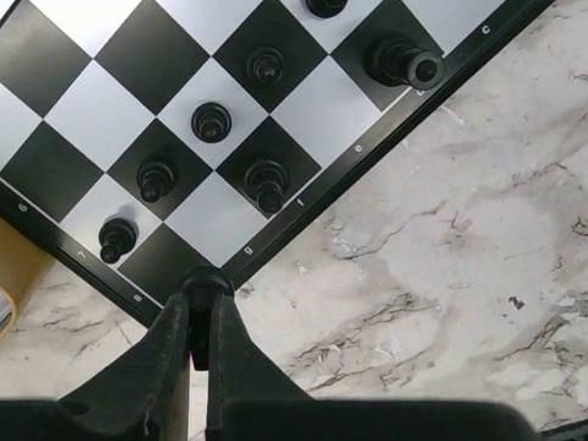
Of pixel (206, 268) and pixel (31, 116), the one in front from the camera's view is pixel (206, 268).
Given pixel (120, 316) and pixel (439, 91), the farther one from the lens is pixel (120, 316).
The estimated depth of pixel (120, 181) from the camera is twenty-one centimetres.
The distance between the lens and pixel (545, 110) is twenty-five centimetres.
